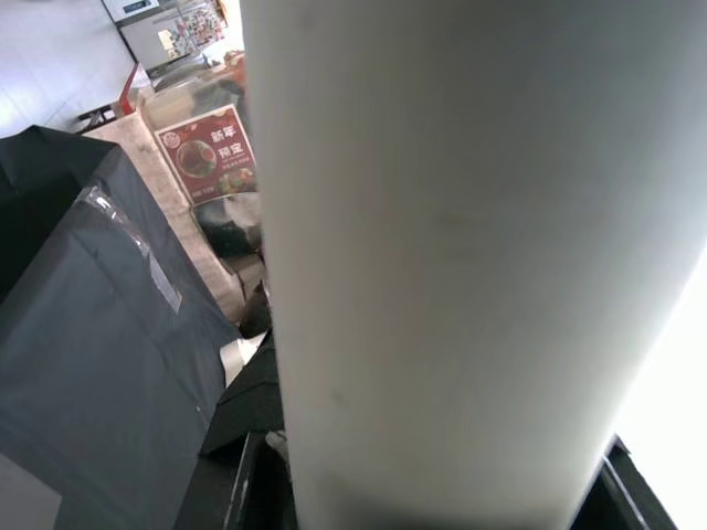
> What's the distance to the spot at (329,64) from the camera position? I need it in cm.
About 3.8 centimeters.
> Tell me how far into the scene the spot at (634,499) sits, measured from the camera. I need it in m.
About 0.061 meters.
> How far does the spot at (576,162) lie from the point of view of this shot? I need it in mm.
About 37 millimeters.
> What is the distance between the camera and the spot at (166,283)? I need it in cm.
About 54.0 centimeters.
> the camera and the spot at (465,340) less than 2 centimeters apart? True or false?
False.
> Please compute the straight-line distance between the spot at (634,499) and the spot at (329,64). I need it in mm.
About 67 millimeters.
